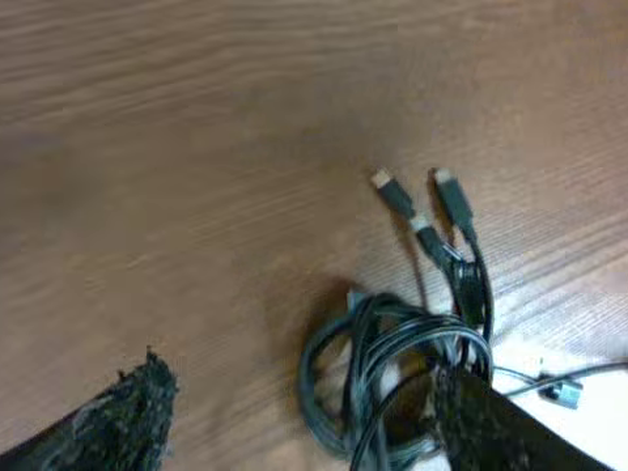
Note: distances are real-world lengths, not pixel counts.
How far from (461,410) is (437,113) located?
184 millimetres

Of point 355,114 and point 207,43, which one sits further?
point 355,114

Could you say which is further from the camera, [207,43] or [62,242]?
[207,43]

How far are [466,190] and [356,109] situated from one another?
0.076 m

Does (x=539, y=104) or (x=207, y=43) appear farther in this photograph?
(x=539, y=104)

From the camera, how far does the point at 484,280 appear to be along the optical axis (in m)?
0.219

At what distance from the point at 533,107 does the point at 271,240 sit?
184mm

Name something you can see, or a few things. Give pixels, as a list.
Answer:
- coil (386, 381)

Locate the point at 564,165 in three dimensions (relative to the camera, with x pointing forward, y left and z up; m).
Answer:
(0.262, -0.156, 0.044)

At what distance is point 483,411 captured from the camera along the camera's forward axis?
0.250ft

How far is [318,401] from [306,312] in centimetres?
4.1

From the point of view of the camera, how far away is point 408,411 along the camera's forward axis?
0.684 ft

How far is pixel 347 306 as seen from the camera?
0.204 meters

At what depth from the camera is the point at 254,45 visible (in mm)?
202

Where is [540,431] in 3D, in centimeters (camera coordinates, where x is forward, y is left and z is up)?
(6.6, -3.6, -3.1)

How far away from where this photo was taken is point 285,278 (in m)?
0.196

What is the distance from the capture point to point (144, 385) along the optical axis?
0.080m

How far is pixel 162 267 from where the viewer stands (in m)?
0.179
